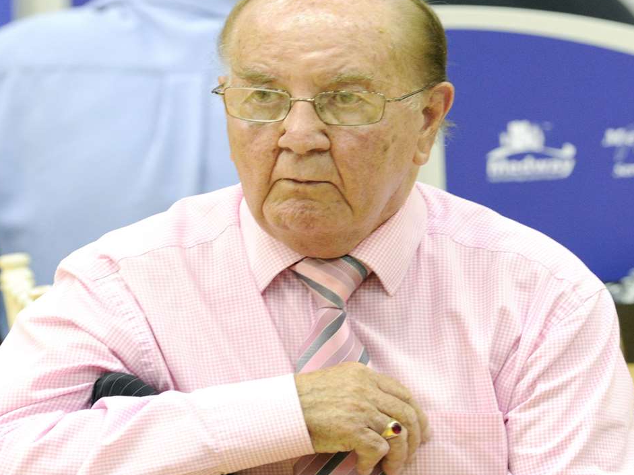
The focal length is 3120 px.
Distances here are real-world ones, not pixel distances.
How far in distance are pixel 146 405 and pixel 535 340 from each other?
468 millimetres

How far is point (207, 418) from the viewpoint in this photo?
314 cm

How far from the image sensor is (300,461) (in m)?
3.30

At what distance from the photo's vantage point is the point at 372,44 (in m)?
3.26

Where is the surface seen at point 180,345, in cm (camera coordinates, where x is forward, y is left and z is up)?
(340, 15, -12)

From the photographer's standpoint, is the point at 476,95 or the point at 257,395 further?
the point at 476,95

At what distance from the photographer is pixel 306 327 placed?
135 inches

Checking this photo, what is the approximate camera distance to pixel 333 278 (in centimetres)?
343

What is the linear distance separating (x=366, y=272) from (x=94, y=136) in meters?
1.93

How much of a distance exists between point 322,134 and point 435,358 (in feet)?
1.00

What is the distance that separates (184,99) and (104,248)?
1.89 meters

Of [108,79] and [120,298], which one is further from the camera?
[108,79]

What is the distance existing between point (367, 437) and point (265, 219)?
33 centimetres

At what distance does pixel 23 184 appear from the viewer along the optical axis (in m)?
5.36

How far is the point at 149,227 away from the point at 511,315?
0.45 meters

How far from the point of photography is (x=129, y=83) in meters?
5.39

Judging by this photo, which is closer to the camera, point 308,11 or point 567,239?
point 308,11

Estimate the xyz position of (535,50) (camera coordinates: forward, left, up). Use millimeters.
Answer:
(5088, -357, 305)

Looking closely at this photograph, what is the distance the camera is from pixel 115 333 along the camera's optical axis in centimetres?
339

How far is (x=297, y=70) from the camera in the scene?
128 inches

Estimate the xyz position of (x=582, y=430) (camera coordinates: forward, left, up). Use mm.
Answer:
(3261, -277, -201)
